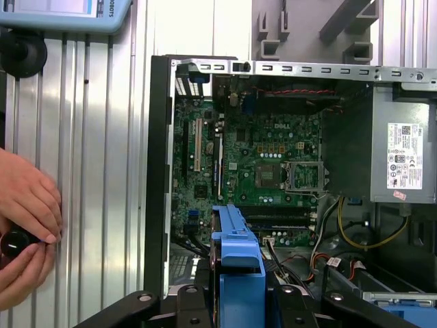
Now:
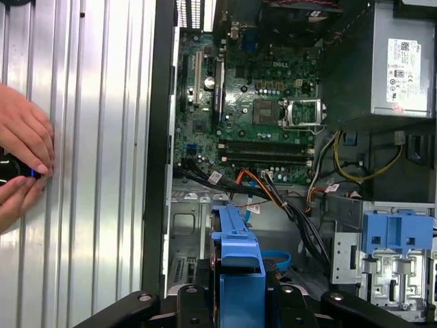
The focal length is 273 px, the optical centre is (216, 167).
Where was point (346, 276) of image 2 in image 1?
out of view
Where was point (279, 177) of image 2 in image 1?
[282, 241]
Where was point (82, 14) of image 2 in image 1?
[86, 81]
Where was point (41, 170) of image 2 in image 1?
[50, 240]
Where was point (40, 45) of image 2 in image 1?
[47, 114]
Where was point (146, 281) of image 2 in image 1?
out of view
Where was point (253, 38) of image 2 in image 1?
[253, 104]
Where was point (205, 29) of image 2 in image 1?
[204, 94]
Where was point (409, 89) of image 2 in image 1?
[411, 174]
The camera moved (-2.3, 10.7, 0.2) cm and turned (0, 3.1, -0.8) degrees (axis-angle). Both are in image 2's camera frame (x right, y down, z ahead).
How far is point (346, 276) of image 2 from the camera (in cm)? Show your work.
Match in image 1: out of view, so can't triangulate
Depth ~ 31.6 cm
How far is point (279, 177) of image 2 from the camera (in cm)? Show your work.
Match in image 1: (282, 241)
Lens distortion: small
With the camera's turn undone = (282, 241) rotated by (0, -3.1, 0.8) degrees = (266, 241)
Disparity in y = 241 - 177 = 64 px
Pixels from centre = 241 - 167 = 74 px
Depth = (focal length * move down - pixels from centre * move ahead) / disparity = (273 * 10.7 - 74 * 0.2) / 64 = (2921.1 - 14.8) / 64 = 2906.3 / 64 = 45.4 cm
